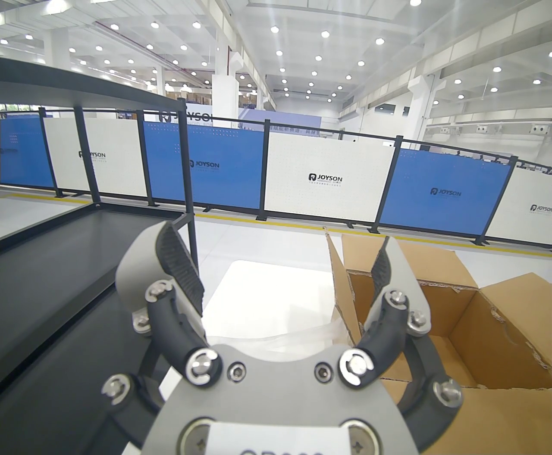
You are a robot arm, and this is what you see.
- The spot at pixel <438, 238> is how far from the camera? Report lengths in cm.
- 263 cm
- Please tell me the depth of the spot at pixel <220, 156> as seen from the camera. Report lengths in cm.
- 246 cm
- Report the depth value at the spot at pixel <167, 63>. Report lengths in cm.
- 438 cm
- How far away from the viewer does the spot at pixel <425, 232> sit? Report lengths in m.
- 2.66 m
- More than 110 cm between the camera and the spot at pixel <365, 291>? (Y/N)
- N
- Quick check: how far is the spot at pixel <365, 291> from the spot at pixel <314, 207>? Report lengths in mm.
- 2225 mm
